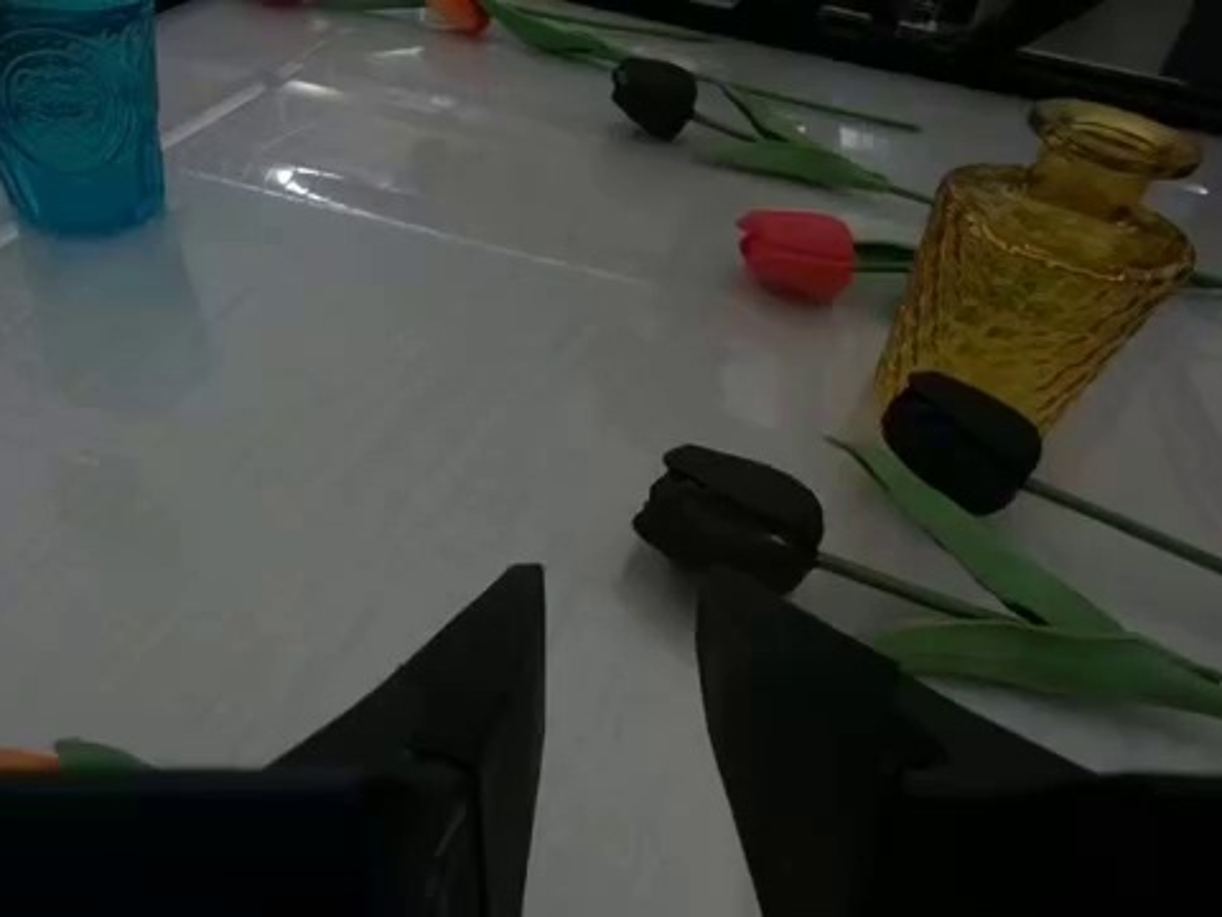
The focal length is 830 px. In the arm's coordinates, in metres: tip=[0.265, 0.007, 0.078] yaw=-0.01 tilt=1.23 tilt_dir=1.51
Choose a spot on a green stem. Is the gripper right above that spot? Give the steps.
Green stem: pixel (1167, 543)
Spot straight below the gripper: (539, 882)
Error right in the image ≈ 0.184 m
Error up in the image ≈ 0.101 m
Image right, in the arm's axes = (cos(yaw), sin(yaw)) = (cos(-0.01), sin(-0.01)) = (1.000, -0.010)
Image up, in the arm's axes = (-sin(yaw), cos(yaw)) = (0.010, 1.000)
Move = error right · image right + error up · image up = 0.184 · (1.000, -0.010) + 0.101 · (0.010, 1.000) = (0.185, 0.099) m
Goal = tip + move = (0.265, 0.007) + (0.185, 0.099) = (0.450, 0.106) m
Length of the move = √(0.185² + 0.099²) = 0.210 m
Lined up (within 0.02 m)? 0.210 ≥ 0.02, so no
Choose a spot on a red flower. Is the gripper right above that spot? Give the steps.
Red flower: pixel (798, 253)
Spot straight below the gripper: (539, 882)
Error right in the image ≈ 0.094 m
Error up in the image ≈ 0.232 m
Image right, in the arm's axes = (cos(yaw), sin(yaw)) = (cos(-0.01), sin(-0.01)) = (1.000, -0.010)
Image up, in the arm's axes = (-sin(yaw), cos(yaw)) = (0.010, 1.000)
Move = error right · image right + error up · image up = 0.094 · (1.000, -0.010) + 0.232 · (0.010, 1.000) = (0.096, 0.231) m
Goal = tip + move = (0.265, 0.007) + (0.096, 0.231) = (0.361, 0.238) m
Length of the move = √(0.096² + 0.231²) = 0.250 m
Lined up (within 0.02 m)? 0.250 ≥ 0.02, so no
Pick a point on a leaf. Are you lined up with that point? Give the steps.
Leaf: pixel (1103, 666)
Spot straight below the gripper: (539, 882)
Error right in the image ≈ 0.135 m
Error up in the image ≈ 0.051 m
Image right, in the arm's axes = (cos(yaw), sin(yaw)) = (cos(-0.01), sin(-0.01)) = (1.000, -0.010)
Image up, in the arm's axes = (-sin(yaw), cos(yaw)) = (0.010, 1.000)
Move = error right · image right + error up · image up = 0.135 · (1.000, -0.010) + 0.051 · (0.010, 1.000) = (0.136, 0.050) m
Goal = tip + move = (0.265, 0.007) + (0.136, 0.050) = (0.401, 0.057) m
Length of the move = √(0.136² + 0.050²) = 0.145 m
Lined up (within 0.02 m)? 0.145 ≥ 0.02, so no
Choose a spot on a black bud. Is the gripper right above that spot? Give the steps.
Black bud: pixel (963, 441)
Spot straight below the gripper: (539, 882)
Error right in the image ≈ 0.113 m
Error up in the image ≈ 0.110 m
Image right, in the arm's axes = (cos(yaw), sin(yaw)) = (cos(-0.01), sin(-0.01)) = (1.000, -0.010)
Image up, in the arm's axes = (-sin(yaw), cos(yaw)) = (0.010, 1.000)
Move = error right · image right + error up · image up = 0.113 · (1.000, -0.010) + 0.110 · (0.010, 1.000) = (0.114, 0.109) m
Goal = tip + move = (0.265, 0.007) + (0.114, 0.109) = (0.379, 0.116) m
Length of the move = √(0.114² + 0.109²) = 0.158 m
Lined up (within 0.02 m)? 0.158 ≥ 0.02, so no
